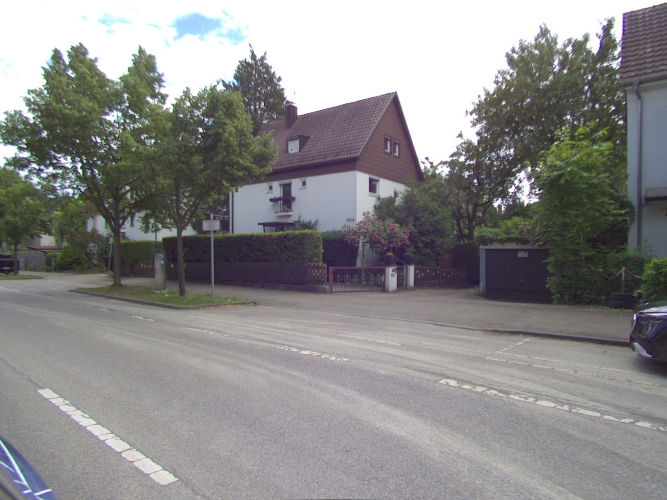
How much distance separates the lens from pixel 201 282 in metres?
20.7

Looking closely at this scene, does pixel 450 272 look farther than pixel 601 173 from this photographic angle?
Yes

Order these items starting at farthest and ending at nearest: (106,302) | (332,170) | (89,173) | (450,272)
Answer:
(450,272), (332,170), (89,173), (106,302)

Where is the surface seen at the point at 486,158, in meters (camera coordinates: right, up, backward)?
(10.33, 5.99, -27.84)

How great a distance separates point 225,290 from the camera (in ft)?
56.3

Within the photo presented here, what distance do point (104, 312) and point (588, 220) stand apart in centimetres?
1385

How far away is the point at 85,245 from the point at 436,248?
27.8 meters

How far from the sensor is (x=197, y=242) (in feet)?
68.6

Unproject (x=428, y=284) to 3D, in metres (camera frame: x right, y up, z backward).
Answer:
(4.65, -1.64, -20.17)

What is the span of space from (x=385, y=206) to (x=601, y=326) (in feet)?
46.6

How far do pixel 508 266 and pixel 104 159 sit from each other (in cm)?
1692

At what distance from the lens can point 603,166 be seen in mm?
12154

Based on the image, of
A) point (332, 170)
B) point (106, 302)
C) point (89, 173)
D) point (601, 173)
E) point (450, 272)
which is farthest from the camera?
point (450, 272)

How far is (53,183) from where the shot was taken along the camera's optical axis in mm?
18046

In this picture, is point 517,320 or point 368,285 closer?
point 517,320

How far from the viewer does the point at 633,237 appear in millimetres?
13107

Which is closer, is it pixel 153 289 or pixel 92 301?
pixel 92 301

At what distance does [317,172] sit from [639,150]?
582 inches

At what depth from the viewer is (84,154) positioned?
16151 mm

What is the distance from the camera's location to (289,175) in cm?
2467

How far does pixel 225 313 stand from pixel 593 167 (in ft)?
37.9

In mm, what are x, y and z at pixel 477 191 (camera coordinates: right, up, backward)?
(10404, 4086, -29927)

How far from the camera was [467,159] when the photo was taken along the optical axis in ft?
85.4
